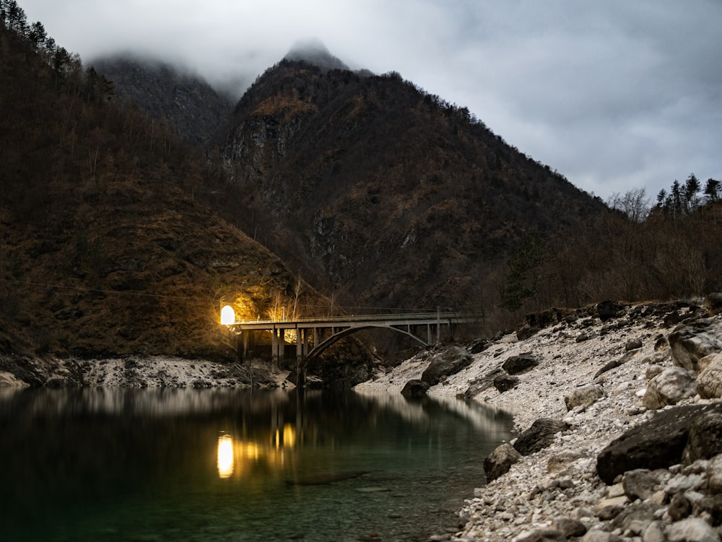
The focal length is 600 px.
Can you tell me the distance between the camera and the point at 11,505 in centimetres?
1645

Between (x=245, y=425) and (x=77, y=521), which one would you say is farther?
(x=245, y=425)

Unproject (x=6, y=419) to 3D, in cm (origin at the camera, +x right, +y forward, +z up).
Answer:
(-2139, 3653, -898)

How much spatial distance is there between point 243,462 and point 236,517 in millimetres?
8588

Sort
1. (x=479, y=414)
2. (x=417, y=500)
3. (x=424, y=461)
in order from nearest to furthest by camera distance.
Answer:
(x=417, y=500), (x=424, y=461), (x=479, y=414)

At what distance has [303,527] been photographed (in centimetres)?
1376

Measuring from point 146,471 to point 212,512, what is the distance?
7385 millimetres

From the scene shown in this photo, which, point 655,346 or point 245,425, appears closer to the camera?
point 655,346

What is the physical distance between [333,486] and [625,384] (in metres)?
10.6

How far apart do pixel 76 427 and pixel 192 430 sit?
670 centimetres

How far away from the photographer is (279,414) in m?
46.2

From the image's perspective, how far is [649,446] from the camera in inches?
424

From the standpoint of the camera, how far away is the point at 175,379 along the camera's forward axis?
3145 inches

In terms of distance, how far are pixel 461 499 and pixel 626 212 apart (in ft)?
221

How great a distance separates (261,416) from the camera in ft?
146

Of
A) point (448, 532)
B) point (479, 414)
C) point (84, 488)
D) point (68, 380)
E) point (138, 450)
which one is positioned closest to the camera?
point (448, 532)

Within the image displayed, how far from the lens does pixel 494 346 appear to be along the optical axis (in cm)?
6212

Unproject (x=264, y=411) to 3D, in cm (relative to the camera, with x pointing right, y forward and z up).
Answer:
(-786, 4931, -1142)

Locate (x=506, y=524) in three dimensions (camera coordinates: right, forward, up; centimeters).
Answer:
(285, 1184, -496)

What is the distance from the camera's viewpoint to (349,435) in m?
31.6

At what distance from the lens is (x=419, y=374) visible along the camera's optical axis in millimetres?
71062

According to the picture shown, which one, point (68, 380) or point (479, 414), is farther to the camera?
point (68, 380)

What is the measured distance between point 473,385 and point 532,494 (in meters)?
38.6
